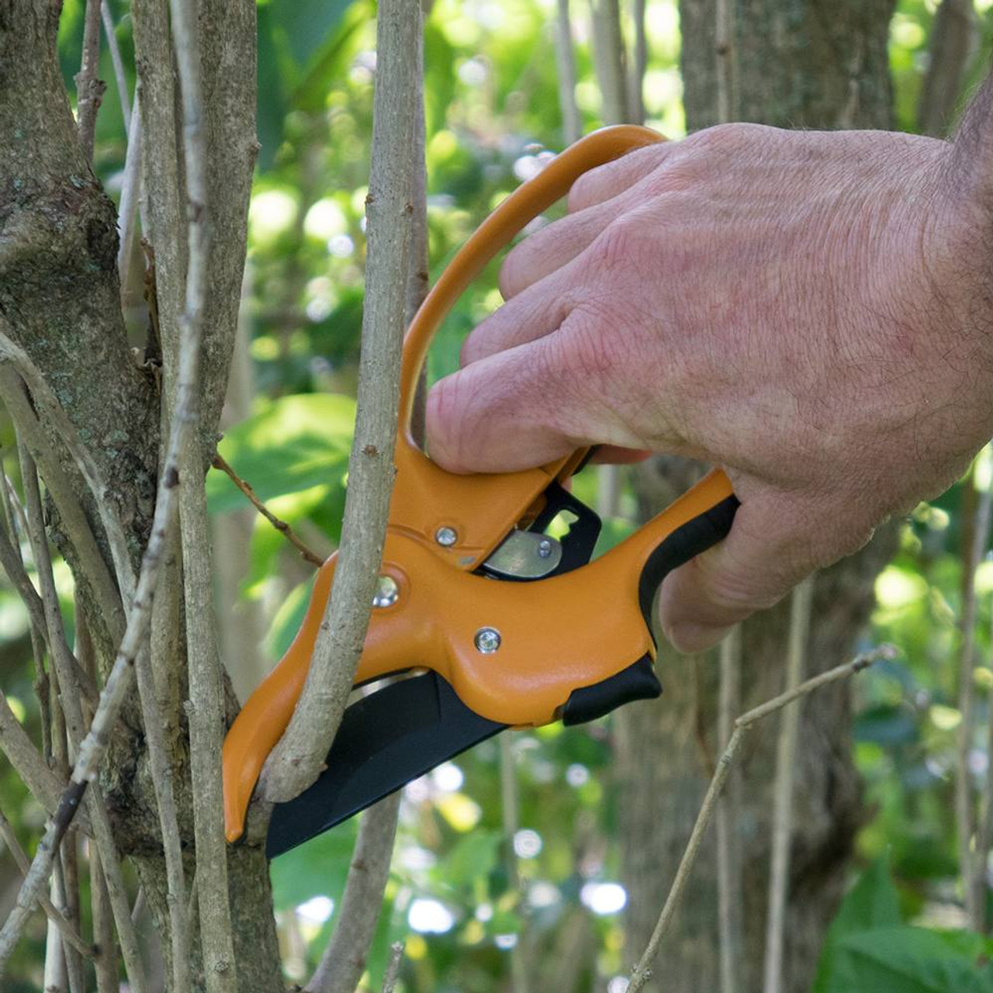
What's the depth to the pruner?
Close to 0.457 m.
How much distance separates the camera from the curved black blade at pixel (380, 754)?
It's roughly 0.440 m from the lens.
If I'm looking through this camera, how far away is the orange handle loop?
0.487 m or so.
What is the direct line distance between the curved black blade at pixel (380, 754) and the pruner at pixel (475, 593)?
I get 0.046 m.
Compute the depth of the spot at (567, 564) in camera coordinates.
I'd estimate 0.474 m.
What's the depth to the spot at (529, 430)?
I'd say 0.455 m.
